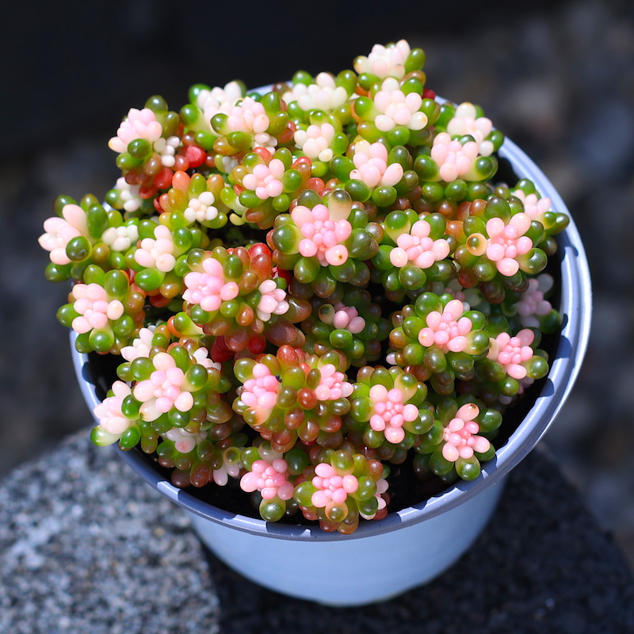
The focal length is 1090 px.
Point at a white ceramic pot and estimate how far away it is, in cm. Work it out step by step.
Location: (410, 527)
Edges: (251, 578), (588, 333)
Size in the image = √((588 - 251)² + (578 - 333)²) = 417 px
Actual size ≈ 8.6 cm
Distance = focal length · actual size / size in the image = 1090 · 8.6 / 417 = 22.5 cm
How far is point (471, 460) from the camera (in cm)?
19.3
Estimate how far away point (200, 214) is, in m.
0.20
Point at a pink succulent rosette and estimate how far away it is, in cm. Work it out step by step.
Location: (340, 488)
Edges: (311, 483), (384, 500)
Size in the image = √((384 - 311)² + (500 - 483)²) = 75 px
Actual size ≈ 1.3 cm
Distance = focal length · actual size / size in the image = 1090 · 1.3 / 75 = 18.9 cm
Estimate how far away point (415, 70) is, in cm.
22.0
